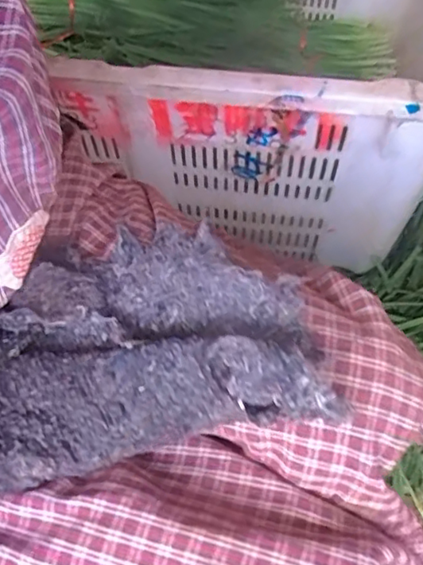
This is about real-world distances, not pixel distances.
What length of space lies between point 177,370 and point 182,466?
2.87 inches

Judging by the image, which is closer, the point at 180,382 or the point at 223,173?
the point at 180,382

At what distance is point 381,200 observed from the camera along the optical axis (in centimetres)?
65.0

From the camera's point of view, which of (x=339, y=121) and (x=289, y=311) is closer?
(x=289, y=311)

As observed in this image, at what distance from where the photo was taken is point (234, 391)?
11.02 inches

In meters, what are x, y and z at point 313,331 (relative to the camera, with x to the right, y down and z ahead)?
(0.052, 0.025, 0.305)

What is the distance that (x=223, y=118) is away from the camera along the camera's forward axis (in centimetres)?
56.1

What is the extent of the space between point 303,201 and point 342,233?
80mm

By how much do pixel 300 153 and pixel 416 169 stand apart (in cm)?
11.5

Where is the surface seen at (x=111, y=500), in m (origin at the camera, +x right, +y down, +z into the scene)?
(-0.050, 0.108, 0.297)

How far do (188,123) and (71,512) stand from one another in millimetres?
389

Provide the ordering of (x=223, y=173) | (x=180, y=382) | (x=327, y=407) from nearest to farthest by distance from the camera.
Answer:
(x=327, y=407) → (x=180, y=382) → (x=223, y=173)

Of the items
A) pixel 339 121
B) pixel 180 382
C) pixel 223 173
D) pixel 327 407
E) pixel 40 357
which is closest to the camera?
pixel 327 407

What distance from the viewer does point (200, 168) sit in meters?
0.634

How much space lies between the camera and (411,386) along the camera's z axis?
0.307m

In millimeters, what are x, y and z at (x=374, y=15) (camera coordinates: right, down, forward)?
(237, -389, 871)

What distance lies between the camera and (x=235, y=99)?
0.512 metres

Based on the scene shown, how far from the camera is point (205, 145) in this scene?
0.600 meters

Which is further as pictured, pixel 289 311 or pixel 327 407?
pixel 289 311

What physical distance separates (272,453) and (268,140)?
1.137 ft

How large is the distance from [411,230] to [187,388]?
1.976 feet

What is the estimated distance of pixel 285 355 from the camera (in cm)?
26.6

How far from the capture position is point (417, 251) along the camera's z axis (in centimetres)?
77.9
